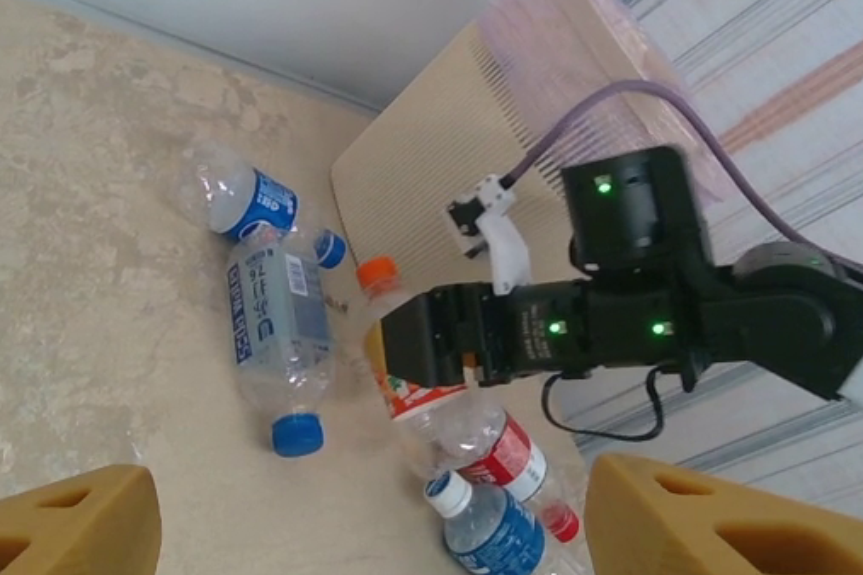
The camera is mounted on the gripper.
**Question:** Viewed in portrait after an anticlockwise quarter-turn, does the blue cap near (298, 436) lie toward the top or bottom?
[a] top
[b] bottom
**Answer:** [b]

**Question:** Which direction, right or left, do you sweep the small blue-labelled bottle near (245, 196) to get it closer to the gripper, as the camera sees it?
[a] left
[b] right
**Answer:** [b]

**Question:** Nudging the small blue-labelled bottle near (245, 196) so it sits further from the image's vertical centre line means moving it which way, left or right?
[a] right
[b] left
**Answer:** [b]

